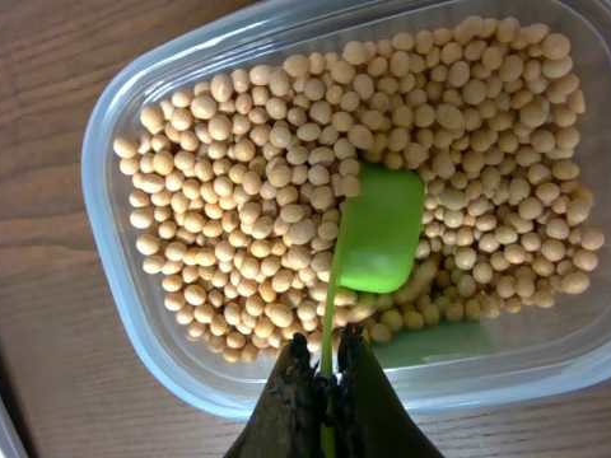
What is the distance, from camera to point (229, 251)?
13.2 centimetres

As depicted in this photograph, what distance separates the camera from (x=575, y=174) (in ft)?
0.381

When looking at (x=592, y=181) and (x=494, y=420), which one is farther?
(x=494, y=420)

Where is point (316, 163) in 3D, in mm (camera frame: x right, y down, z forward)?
(3, -19, 123)

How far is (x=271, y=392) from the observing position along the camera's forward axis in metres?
0.075

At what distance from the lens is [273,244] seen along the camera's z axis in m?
0.130

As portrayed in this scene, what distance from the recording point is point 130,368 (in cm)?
22.7

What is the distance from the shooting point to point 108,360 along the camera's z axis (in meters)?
0.229

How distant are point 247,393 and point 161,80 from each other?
0.098m

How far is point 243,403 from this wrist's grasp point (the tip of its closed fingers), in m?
0.046

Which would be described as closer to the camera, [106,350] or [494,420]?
[494,420]

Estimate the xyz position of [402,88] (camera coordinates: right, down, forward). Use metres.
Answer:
(0.029, -0.042, 0.121)

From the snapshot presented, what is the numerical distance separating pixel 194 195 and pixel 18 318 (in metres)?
0.178

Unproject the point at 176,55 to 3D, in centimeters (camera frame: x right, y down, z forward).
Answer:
(-3.6, -4.8, 11.4)

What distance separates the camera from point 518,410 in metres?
0.186

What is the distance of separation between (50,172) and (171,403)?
0.138 meters

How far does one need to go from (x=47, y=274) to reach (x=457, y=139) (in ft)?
0.717

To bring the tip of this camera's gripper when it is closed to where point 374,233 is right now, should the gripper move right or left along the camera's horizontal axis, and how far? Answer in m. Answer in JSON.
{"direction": "right", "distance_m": 0.019}

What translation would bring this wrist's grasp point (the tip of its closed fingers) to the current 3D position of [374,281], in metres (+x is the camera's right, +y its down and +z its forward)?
(0.019, -0.019, 0.027)

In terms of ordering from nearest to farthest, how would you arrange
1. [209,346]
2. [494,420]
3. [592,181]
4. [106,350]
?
[592,181]
[209,346]
[494,420]
[106,350]

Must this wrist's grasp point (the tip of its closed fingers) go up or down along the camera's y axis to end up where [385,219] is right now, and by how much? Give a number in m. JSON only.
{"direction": "up", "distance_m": 0.037}

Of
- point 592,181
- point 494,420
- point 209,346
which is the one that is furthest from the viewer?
point 494,420

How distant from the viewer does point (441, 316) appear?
0.423ft

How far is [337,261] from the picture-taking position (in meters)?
0.118

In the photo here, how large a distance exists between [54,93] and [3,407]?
0.183m

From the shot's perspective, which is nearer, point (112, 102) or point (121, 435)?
point (112, 102)

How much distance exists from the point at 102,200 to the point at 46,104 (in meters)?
0.116
